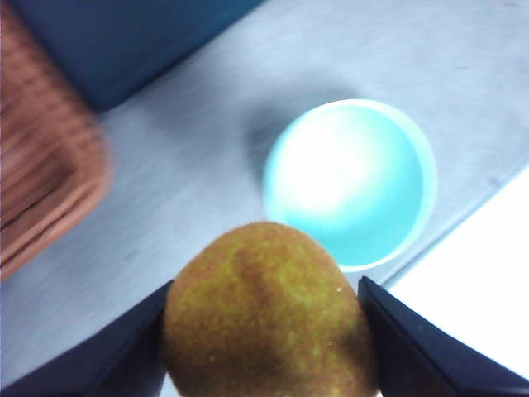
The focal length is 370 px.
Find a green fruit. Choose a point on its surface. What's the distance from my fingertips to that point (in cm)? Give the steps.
Where the fingertips would meet: at (273, 289), depth ≈ 12.3 cm
Green fruit: at (265, 320), depth ≈ 8.4 cm
Forward = object depth − fingertip depth = 8.4 − 12.3 = -3.9 cm
Right of the fingertips ≈ -0.2 cm
Down from the fingertips ≈ -0.2 cm
Total distance = √(forward² + right² + down²) = √((-3.9)² + (-0.2)² + (-0.2)²) = 3.9 cm
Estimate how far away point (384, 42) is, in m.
0.326
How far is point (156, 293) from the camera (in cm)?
11.1
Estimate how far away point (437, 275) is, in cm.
33.6
